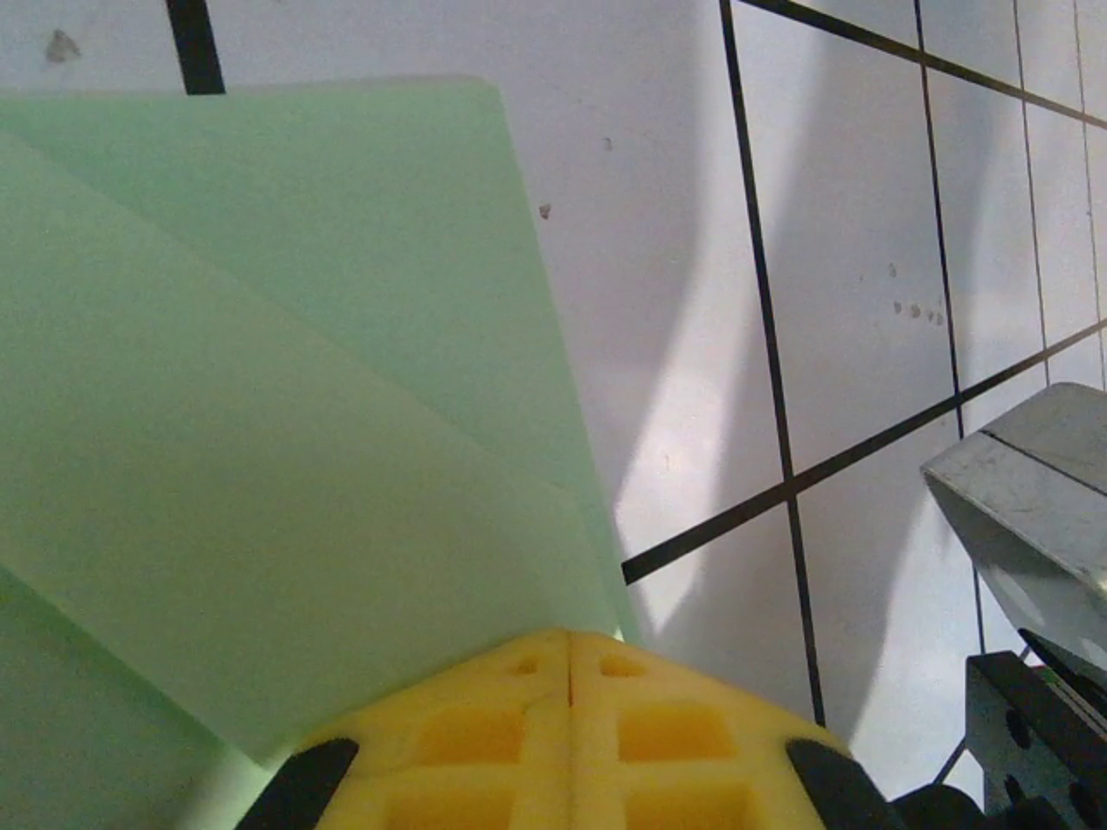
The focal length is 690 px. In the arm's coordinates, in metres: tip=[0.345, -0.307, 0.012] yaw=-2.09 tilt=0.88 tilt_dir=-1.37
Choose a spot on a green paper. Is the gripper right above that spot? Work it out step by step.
Green paper: pixel (293, 450)
Going straight down, the gripper lands at: (540, 661)
Gap right in the image: about -0.037 m
Gap up in the image: about 0.030 m
Image right, in the arm's axes = (cos(yaw), sin(yaw)) = (cos(-2.09), sin(-2.09)) = (-0.496, -0.868)
Image up, in the arm's axes = (-sin(yaw), cos(yaw)) = (0.868, -0.496)
Move = gap right * image right + gap up * image up = -0.037 * (-0.496, -0.868) + 0.030 * (0.868, -0.496) = (0.044, 0.017) m
New position = tip + move = (0.345, -0.307) + (0.044, 0.017) = (0.389, -0.290) m
Length of the move = sqrt(0.044^2 + 0.017^2) = 0.047 m
Lined up (within 0.02 m)? 0.047 >= 0.02, so no
